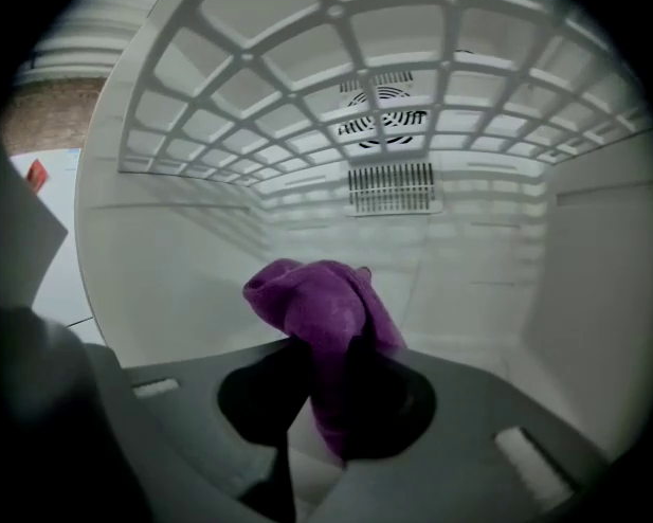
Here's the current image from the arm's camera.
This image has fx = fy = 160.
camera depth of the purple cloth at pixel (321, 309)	0.089 metres
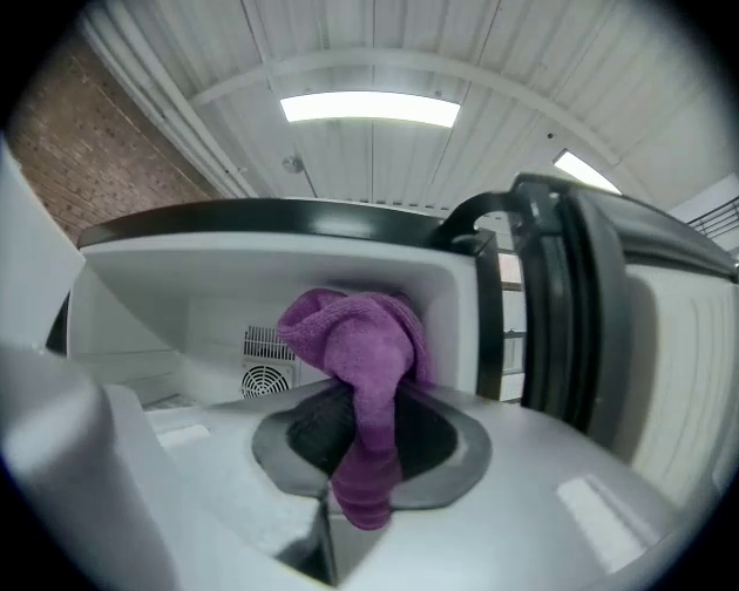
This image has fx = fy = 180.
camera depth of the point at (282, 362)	0.245 metres
